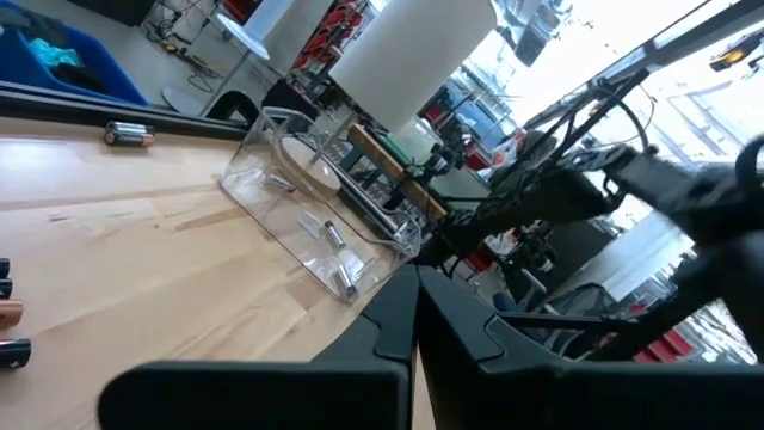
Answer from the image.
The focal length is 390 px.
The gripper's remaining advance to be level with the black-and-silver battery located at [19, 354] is 0.06 meters.
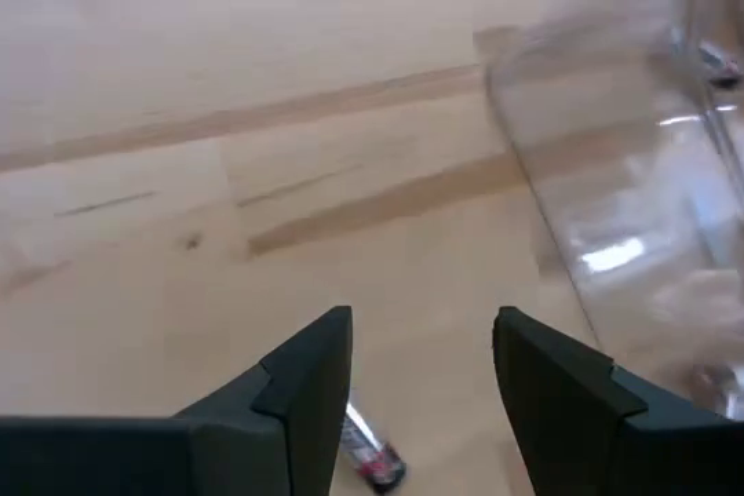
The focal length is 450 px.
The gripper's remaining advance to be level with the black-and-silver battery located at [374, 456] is 0.03 meters.
